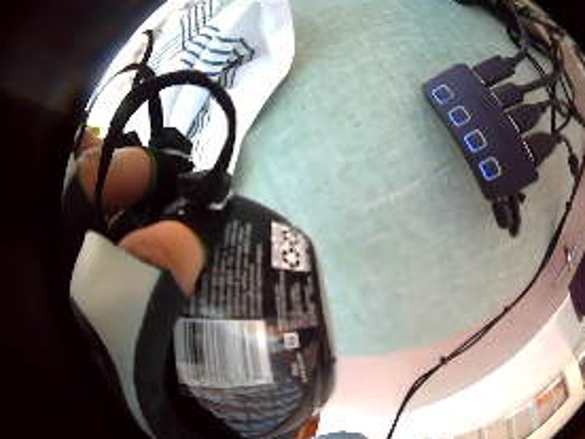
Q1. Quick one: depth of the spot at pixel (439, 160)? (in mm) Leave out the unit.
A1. 85

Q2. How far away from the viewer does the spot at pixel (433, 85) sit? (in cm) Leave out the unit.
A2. 6.1

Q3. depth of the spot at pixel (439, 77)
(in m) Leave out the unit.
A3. 0.055

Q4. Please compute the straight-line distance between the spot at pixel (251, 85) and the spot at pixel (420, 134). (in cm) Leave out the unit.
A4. 14.6

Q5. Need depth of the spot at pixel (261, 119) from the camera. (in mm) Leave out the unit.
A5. 138

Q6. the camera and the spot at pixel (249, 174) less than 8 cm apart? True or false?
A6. False

